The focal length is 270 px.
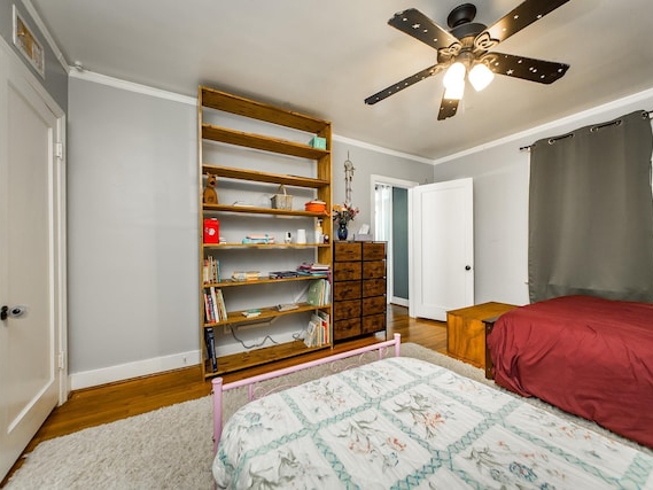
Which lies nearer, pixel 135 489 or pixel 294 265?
pixel 135 489

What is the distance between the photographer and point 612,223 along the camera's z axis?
8.43 feet

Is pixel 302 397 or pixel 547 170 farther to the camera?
pixel 547 170

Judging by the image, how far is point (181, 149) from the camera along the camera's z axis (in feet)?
8.60

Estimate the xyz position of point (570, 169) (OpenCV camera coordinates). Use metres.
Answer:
(2.66, -0.82, 2.84)

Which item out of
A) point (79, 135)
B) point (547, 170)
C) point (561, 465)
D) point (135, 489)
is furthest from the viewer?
point (547, 170)

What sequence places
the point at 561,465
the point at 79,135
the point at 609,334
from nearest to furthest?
the point at 561,465 → the point at 609,334 → the point at 79,135

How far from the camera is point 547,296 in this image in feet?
10.0

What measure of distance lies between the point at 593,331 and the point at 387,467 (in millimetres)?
1788

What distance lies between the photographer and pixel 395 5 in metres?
1.59

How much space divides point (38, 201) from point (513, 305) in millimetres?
4449

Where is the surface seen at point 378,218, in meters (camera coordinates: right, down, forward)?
(1.10, -0.55, 5.61)

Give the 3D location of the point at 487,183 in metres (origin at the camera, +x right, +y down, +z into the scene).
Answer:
(2.29, -0.88, 3.75)

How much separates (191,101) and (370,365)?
282cm

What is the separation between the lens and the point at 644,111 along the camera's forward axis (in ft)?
7.86

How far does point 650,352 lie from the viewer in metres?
1.43

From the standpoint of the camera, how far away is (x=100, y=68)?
7.40 feet

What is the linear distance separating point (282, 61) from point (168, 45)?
2.65 ft

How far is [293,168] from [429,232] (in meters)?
2.27

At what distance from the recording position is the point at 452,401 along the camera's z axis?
1100 mm

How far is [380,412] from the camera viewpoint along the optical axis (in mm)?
1046

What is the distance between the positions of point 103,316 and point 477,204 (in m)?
4.51
